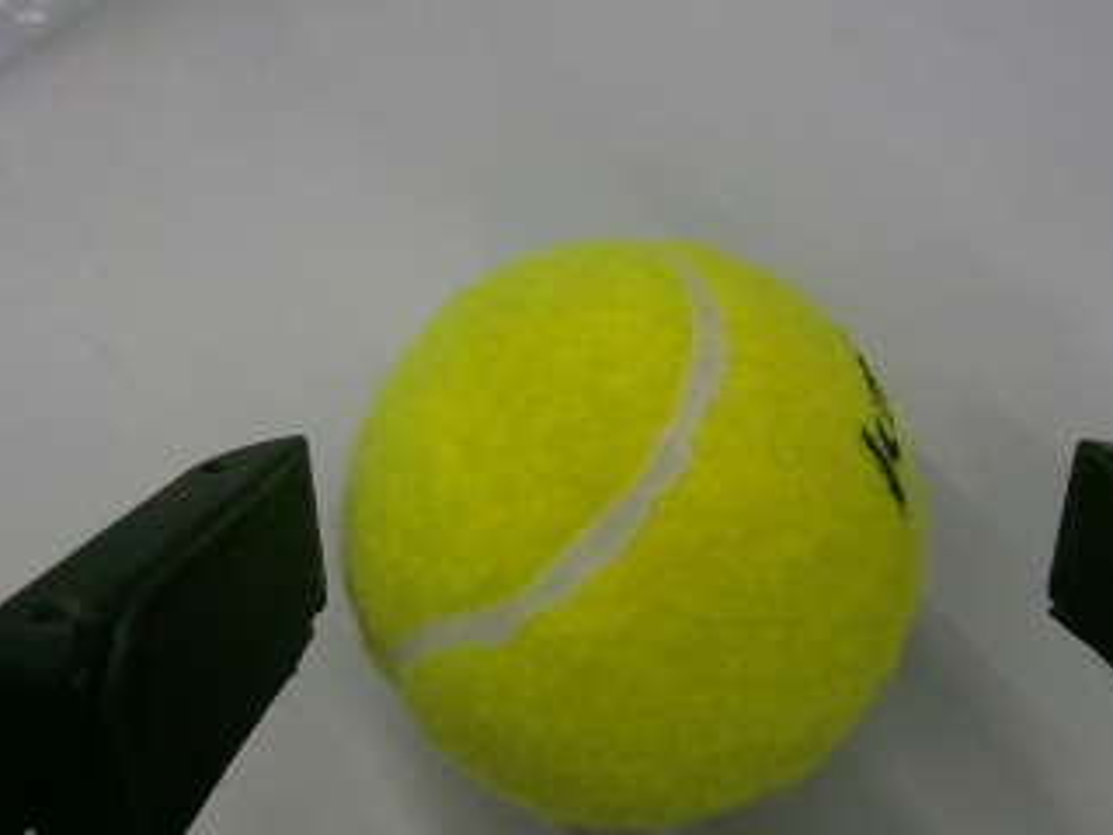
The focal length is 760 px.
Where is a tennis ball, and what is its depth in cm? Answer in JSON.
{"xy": [634, 495], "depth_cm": 6.1}
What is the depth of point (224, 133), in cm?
15.7
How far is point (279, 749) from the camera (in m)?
0.116
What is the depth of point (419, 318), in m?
0.141
